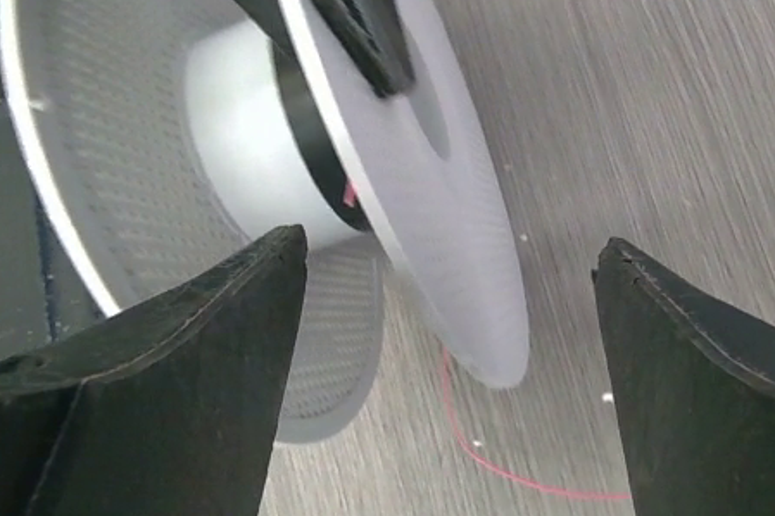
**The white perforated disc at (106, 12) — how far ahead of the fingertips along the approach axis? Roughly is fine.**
~6 centimetres

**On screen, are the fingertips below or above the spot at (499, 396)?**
above

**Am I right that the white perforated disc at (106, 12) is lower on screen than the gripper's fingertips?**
no

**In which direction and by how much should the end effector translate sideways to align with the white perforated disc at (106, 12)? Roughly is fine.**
left: 9 centimetres

